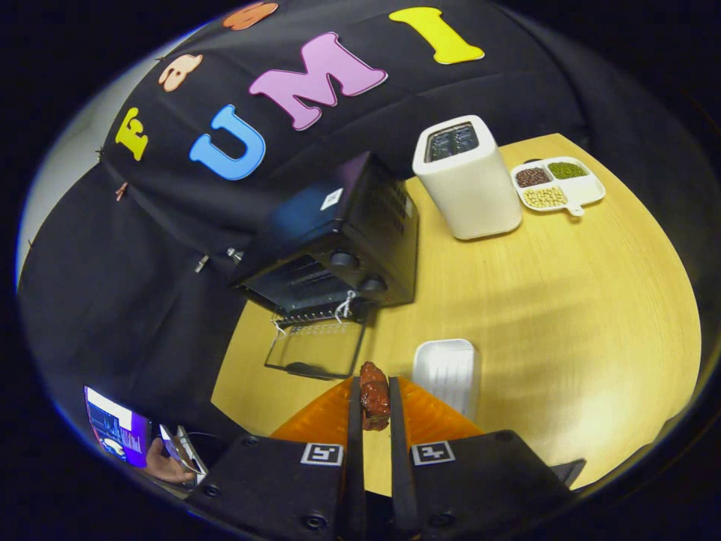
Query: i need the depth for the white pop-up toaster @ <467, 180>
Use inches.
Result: 10.8 inches
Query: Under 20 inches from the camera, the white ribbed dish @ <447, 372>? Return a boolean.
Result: true
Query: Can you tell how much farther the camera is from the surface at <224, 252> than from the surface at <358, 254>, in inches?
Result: 32.7 inches
